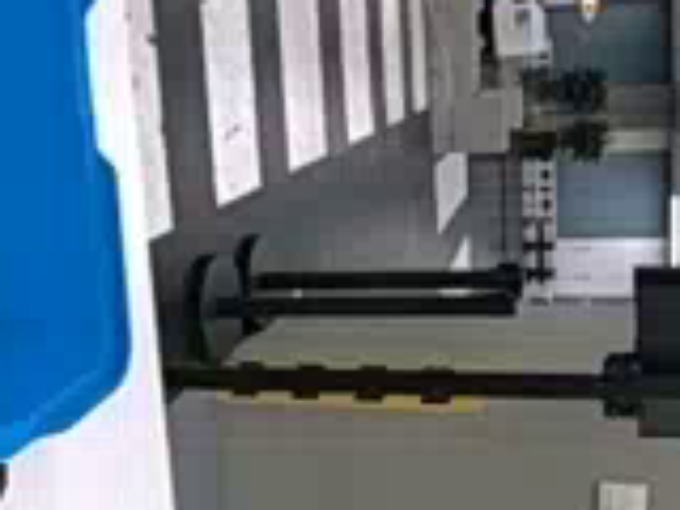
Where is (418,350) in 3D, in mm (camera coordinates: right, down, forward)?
(236, 286, 2794)

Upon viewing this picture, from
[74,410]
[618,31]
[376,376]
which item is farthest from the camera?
[618,31]

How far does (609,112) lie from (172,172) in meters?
9.279

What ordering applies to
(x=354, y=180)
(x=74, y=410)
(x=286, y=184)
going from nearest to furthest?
(x=74, y=410), (x=286, y=184), (x=354, y=180)

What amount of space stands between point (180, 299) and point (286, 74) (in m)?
1.211

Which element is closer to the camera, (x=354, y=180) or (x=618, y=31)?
(x=354, y=180)

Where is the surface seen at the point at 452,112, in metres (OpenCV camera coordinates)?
(0.882, -1.125, 7.196)

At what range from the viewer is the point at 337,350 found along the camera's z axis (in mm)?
2829

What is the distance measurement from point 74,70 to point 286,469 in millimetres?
2407

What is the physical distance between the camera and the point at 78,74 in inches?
18.23

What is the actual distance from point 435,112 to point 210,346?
4.568m

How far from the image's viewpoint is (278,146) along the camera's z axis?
3324 mm

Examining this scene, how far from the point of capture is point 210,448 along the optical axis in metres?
2.707

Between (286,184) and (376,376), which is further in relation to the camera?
(286,184)

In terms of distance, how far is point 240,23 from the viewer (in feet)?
9.734

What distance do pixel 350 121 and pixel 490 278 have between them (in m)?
1.869

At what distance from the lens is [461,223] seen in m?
8.198

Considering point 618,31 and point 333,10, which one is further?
point 618,31

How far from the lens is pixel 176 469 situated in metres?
2.505

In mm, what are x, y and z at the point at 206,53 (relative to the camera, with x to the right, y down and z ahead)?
(-397, -600, 2701)

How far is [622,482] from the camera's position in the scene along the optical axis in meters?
2.516

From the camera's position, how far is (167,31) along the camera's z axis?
2.447 metres

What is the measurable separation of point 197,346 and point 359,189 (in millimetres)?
2013
